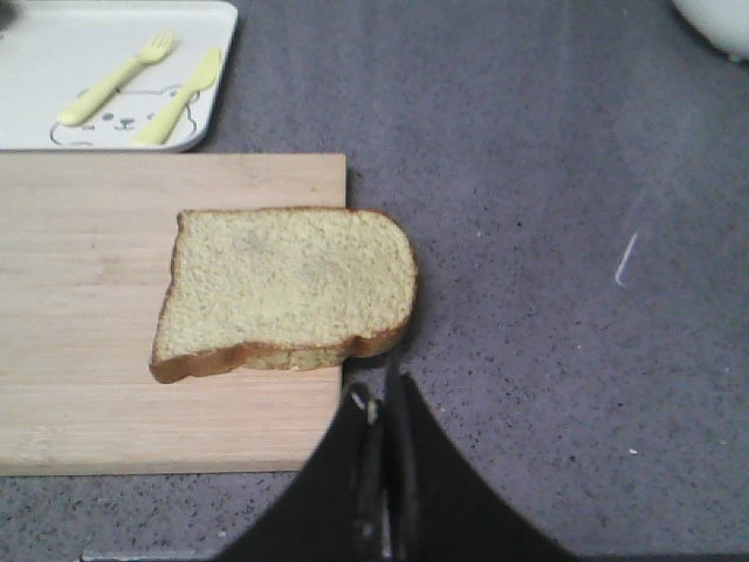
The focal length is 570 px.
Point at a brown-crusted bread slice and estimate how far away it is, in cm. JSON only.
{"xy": [282, 287], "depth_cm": 32.5}
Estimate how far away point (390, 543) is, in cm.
10.6
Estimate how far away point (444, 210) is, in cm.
41.7
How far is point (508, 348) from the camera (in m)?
0.338
